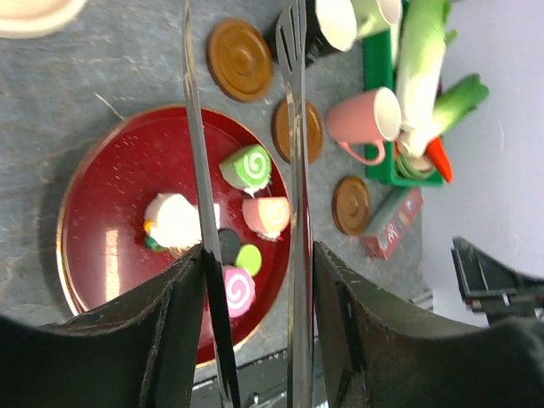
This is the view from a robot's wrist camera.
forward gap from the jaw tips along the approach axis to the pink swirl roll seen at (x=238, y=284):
4.6 inches
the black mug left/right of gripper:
right
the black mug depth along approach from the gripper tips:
15.3 inches
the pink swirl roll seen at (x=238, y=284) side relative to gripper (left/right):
left
